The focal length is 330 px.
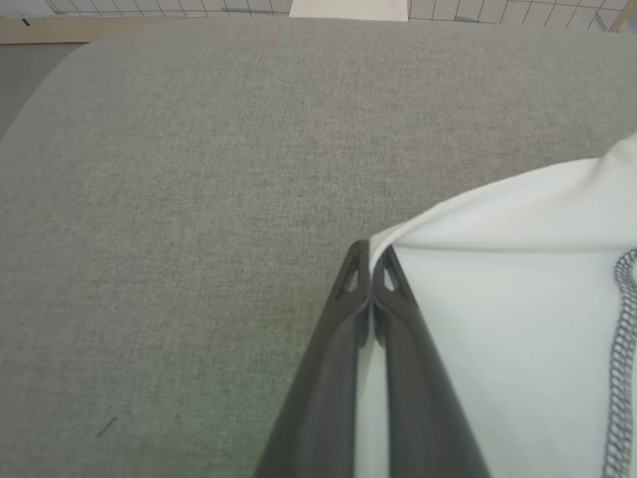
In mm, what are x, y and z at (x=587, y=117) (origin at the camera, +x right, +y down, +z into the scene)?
(144, -65, 154)

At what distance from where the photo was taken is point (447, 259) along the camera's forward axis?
129 mm

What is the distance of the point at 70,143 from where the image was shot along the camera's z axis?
0.663ft

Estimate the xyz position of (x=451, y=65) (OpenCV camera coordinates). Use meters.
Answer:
(0.079, -0.105, 0.182)

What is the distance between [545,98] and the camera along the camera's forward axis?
16.3cm

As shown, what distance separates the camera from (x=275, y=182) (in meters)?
0.160

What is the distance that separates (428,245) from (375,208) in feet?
0.097

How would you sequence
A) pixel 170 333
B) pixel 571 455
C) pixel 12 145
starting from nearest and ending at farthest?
pixel 571 455, pixel 170 333, pixel 12 145

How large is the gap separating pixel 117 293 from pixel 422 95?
180 millimetres

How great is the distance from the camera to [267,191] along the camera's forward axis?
15.9 cm

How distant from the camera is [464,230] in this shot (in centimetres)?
13.0

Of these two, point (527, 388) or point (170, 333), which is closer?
point (527, 388)

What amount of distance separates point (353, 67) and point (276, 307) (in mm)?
148

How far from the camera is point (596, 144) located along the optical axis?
0.477ft

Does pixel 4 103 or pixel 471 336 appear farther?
pixel 4 103

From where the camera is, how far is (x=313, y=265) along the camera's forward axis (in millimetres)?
139

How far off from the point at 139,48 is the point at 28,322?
19.3 centimetres
